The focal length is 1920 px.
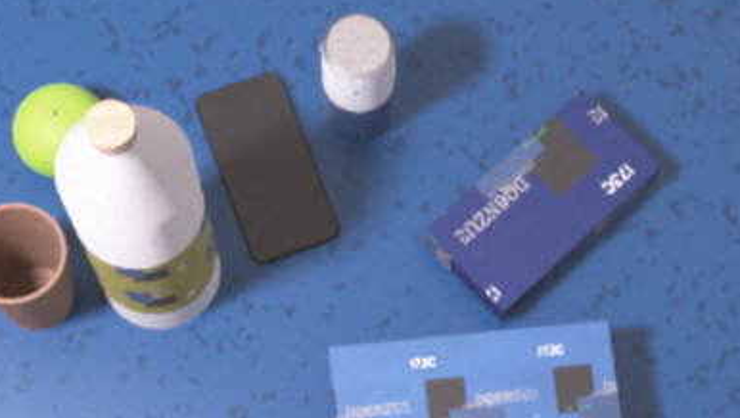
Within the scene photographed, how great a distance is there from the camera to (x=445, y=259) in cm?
145.5

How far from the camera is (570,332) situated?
1.397m

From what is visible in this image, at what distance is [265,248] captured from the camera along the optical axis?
1.466 m

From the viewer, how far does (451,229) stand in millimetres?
1446

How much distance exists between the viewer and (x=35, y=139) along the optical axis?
56.59 inches

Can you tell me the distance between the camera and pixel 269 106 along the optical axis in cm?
150.3

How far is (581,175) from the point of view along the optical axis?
146.0 centimetres
